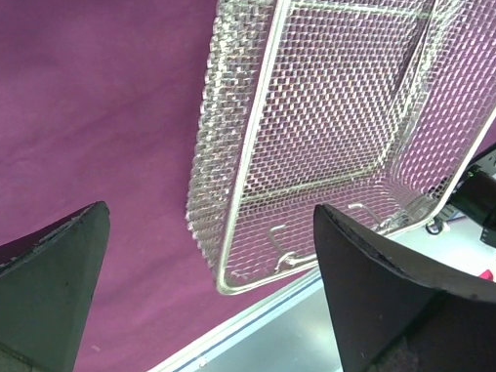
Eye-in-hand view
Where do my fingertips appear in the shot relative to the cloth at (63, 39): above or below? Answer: below
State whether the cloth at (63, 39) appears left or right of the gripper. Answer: left
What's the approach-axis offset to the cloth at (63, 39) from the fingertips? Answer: 8.1 centimeters
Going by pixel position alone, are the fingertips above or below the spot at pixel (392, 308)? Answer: above
